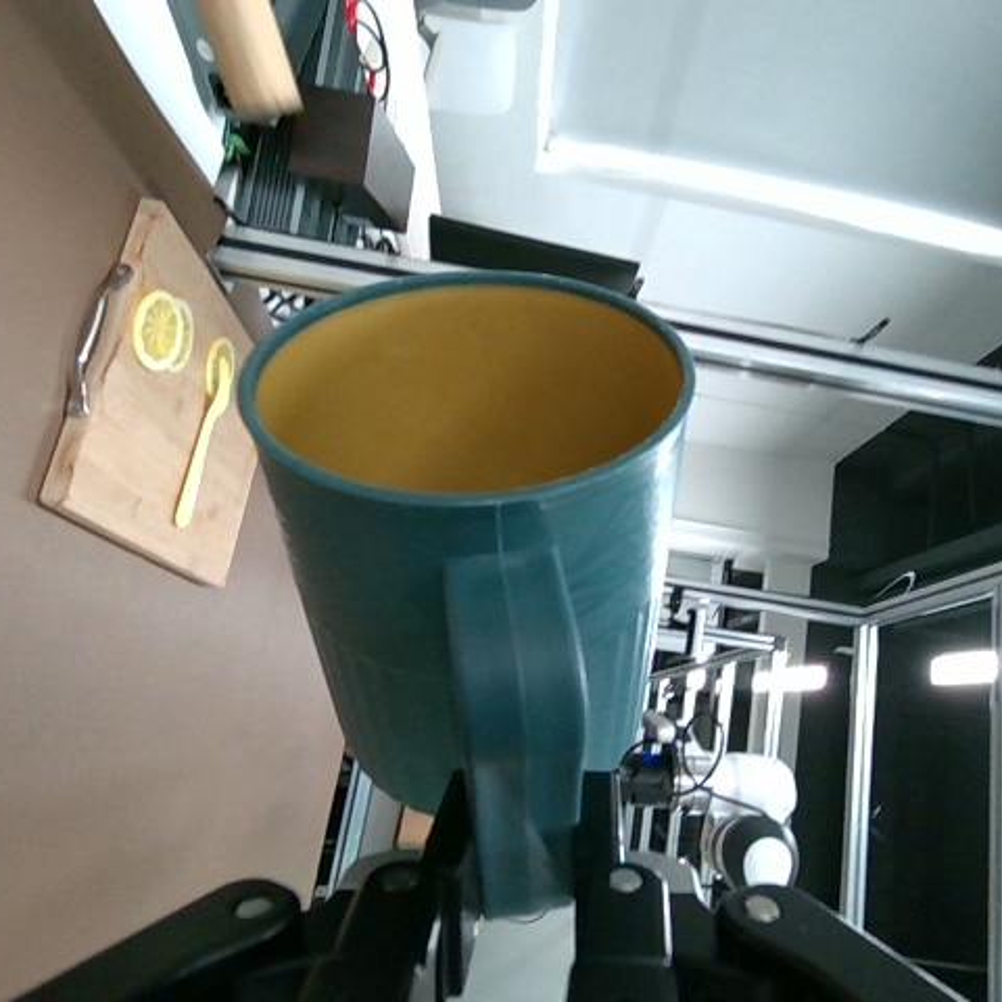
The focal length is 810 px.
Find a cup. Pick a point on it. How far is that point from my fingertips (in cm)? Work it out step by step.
Where the fingertips would meet: at (531, 815), depth ~ 16.4 cm
Cup: at (466, 433), depth ~ 18.6 cm
Ahead = object depth - fingertip depth = 18.6 - 16.4 = 2.2 cm
Right of the fingertips ~ -1.6 cm
Down from the fingertips ~ -8.0 cm
Total distance = sqrt(ahead**2 + right**2 + down**2) = sqrt(2.2**2 + (-1.6)**2 + (-8.0)**2) = 8.4 cm
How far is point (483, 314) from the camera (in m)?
0.17
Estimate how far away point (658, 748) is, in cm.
118.5
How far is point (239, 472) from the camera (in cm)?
82.8
